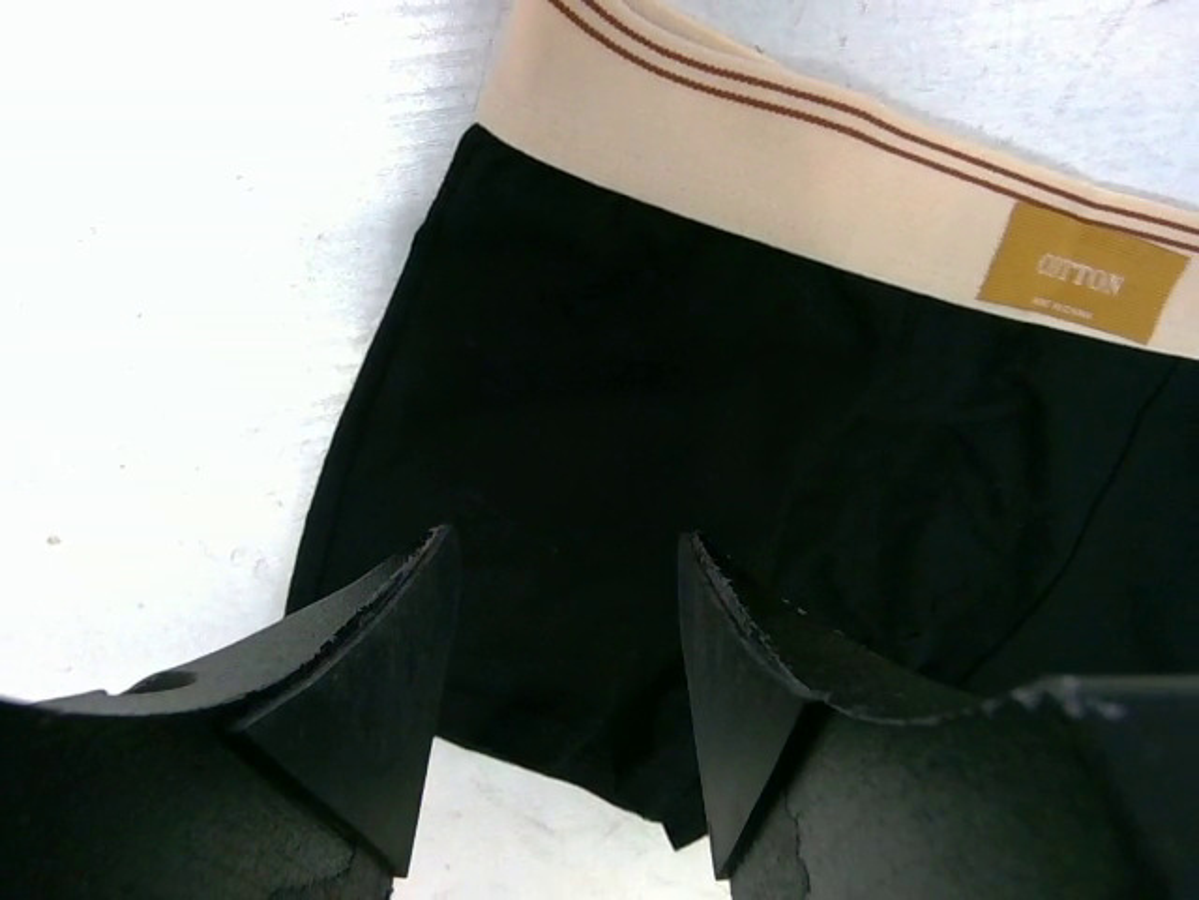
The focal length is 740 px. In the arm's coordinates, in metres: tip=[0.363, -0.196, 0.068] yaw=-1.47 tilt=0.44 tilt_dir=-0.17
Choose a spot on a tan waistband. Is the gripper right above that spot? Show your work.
Tan waistband: at (626, 94)
Spot straight below the gripper: (555, 434)
Gap right in the image ~ 0.016 m
Gap up in the image ~ 0.082 m
Image right, in the arm's axes = (cos(yaw), sin(yaw)) = (cos(-1.47), sin(-1.47)) = (0.101, -0.995)
Image up, in the arm's axes = (-sin(yaw), cos(yaw)) = (0.995, 0.101)
Move = gap right * image right + gap up * image up = 0.016 * (0.101, -0.995) + 0.082 * (0.995, 0.101) = (0.083, -0.008) m
Goal = tip + move = (0.363, -0.196) + (0.083, -0.008) = (0.446, -0.204) m
Distance to move = sqrt(0.083**2 + (-0.008)**2) = 0.083 m
Lined up (within 0.02 m)? 0.083 >= 0.02, so no
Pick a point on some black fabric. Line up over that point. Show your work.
Black fabric: at (602, 375)
Spot straight below the gripper: (555, 434)
Gap right in the image ~ 0.012 m
Gap up in the image ~ 0.017 m
Image right, in the arm's axes = (cos(yaw), sin(yaw)) = (cos(-1.47), sin(-1.47)) = (0.101, -0.995)
Image up, in the arm's axes = (-sin(yaw), cos(yaw)) = (0.995, 0.101)
Move = gap right * image right + gap up * image up = 0.012 * (0.101, -0.995) + 0.017 * (0.995, 0.101) = (0.018, -0.010) m
Goal = tip + move = (0.363, -0.196) + (0.018, -0.010) = (0.381, -0.206) m
Distance to move = sqrt(0.018**2 + (-0.010)**2) = 0.021 m
Lined up already (within 0.02 m)? 0.021 >= 0.02, so no
